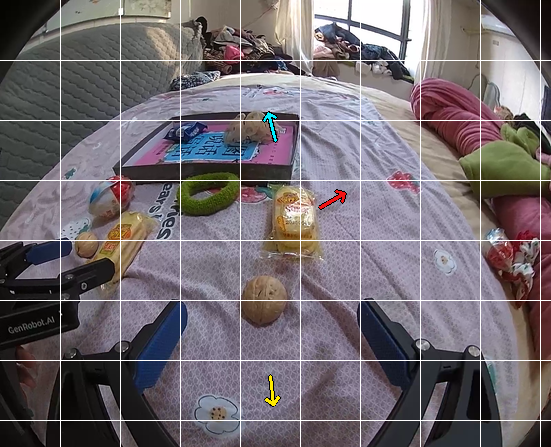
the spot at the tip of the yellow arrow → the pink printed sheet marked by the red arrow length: 9 inches.
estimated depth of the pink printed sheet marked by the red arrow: 10 inches.
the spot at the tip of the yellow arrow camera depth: 4 inches.
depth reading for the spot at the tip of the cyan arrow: 15 inches.
